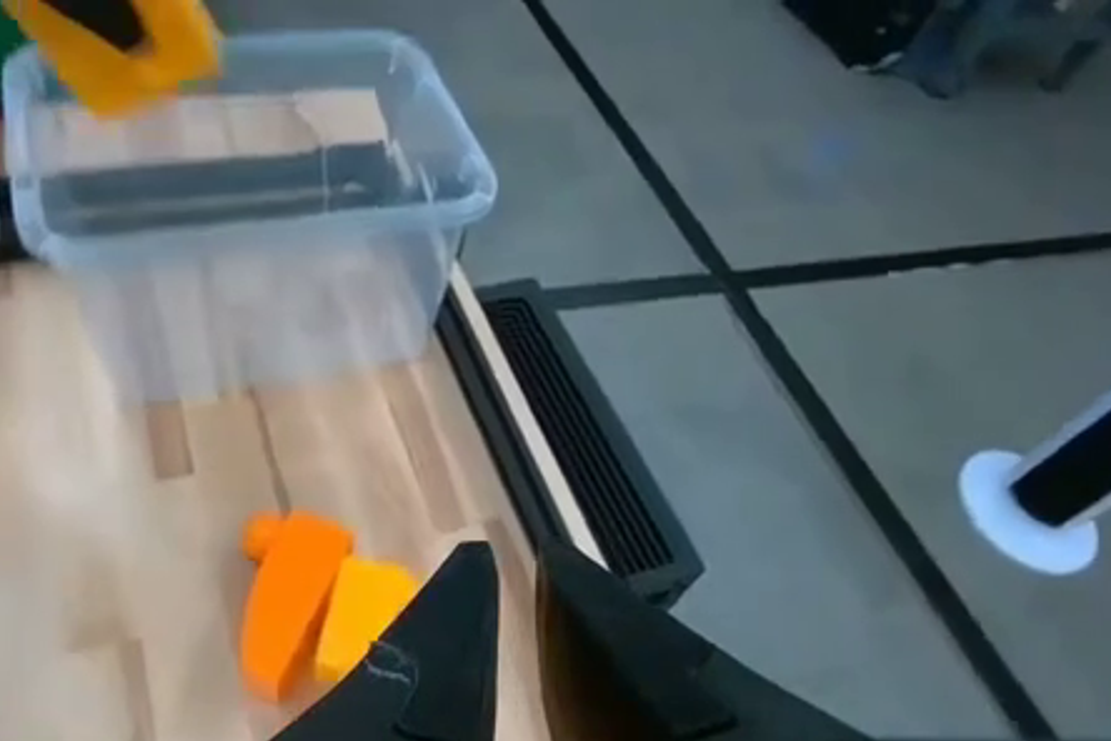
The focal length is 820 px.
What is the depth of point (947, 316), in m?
2.07
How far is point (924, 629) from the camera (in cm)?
150.9
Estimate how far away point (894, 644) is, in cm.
148.1
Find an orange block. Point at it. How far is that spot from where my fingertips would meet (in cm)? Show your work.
Where the fingertips would meet: pixel (534, 583), depth ≈ 10.9 cm
Orange block: pixel (299, 546), depth ≈ 44.3 cm
Forward = object depth − fingertip depth = 44.3 − 10.9 = 33.4 cm
Right of the fingertips ≈ -9.5 cm
Down from the fingertips ≈ 3.7 cm
Distance = √(forward² + right² + down²) = √(33.4² + (-9.5)² + 3.7²) = 34.9 cm
